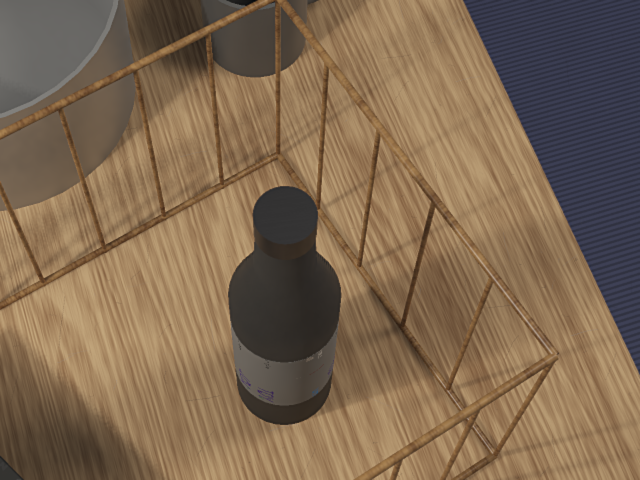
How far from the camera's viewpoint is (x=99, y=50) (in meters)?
0.72

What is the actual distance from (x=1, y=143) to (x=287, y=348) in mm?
235

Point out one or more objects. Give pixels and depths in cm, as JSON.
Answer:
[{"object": "bottle", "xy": [284, 312], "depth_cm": 59.3}]

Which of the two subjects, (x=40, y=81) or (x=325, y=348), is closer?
(x=325, y=348)

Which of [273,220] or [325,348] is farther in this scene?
[325,348]

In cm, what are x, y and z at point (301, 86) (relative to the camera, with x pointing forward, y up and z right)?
(84.5, 11.0, -1.3)

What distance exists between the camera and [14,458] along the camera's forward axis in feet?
2.37

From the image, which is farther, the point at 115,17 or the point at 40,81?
the point at 40,81

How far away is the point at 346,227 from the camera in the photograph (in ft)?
2.62

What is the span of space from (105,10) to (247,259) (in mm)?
321

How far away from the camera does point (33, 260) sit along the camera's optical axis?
0.74 m

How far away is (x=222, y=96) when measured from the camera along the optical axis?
33.04 inches

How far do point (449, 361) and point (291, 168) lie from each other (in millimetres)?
171

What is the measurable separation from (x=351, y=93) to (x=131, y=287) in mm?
230

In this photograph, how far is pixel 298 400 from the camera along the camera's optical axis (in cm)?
69.6

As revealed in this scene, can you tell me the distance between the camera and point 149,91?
839mm

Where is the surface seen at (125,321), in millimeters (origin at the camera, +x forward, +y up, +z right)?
(763, -53, -126)

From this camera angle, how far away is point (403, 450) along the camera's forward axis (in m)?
0.54
